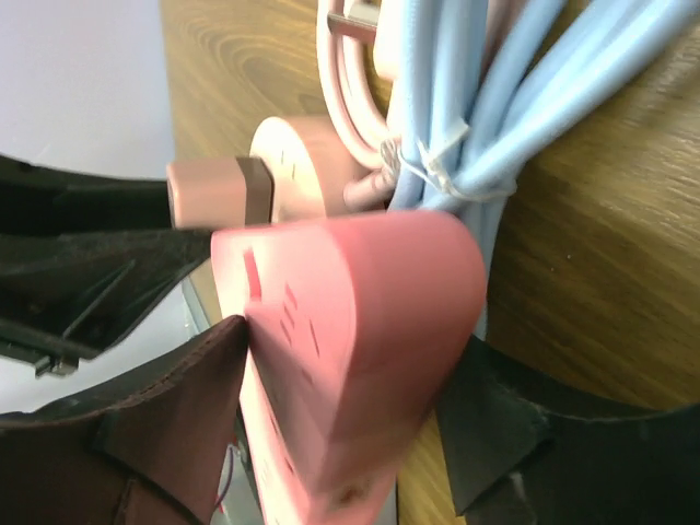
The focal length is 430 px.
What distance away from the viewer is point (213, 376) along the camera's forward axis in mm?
112

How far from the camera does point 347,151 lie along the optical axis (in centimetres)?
17.9

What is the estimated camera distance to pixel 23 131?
0.564m

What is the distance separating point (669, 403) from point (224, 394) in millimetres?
111

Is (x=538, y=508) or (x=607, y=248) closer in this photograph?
(x=538, y=508)

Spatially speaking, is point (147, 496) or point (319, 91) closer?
point (147, 496)

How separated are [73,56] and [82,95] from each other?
0.158ft

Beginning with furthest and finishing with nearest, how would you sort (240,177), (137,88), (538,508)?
(137,88) > (240,177) > (538,508)

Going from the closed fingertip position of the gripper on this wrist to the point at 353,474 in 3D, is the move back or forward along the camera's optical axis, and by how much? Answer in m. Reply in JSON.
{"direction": "back", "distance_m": 0.027}

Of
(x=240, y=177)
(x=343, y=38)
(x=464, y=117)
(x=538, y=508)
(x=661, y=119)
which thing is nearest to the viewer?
(x=538, y=508)

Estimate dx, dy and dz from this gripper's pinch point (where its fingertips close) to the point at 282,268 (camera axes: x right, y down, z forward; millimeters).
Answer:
(-13, -18, -37)

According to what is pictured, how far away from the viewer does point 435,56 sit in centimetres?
10.3

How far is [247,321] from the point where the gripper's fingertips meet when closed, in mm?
31

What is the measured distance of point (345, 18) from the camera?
15.9 centimetres

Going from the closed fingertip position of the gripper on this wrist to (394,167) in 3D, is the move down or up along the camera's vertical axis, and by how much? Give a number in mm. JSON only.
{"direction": "up", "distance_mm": 53}

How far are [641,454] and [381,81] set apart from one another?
152mm

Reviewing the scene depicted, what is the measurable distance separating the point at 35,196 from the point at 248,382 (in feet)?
0.446

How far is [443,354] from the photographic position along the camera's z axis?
3.90 inches

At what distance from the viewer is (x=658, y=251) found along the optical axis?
0.308 feet

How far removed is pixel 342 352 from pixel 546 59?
3.20 inches

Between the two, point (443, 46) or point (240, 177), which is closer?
point (443, 46)

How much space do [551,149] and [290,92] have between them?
17.9 centimetres

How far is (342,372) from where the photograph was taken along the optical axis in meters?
0.090

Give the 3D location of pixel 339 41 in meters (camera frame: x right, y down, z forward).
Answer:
(-0.005, -0.089, 0.170)

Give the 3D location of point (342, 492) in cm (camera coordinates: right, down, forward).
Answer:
(-0.3, 6.7, 12.7)

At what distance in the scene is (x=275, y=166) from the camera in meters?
0.206

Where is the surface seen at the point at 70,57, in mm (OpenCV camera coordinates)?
(-361, -267, 548)
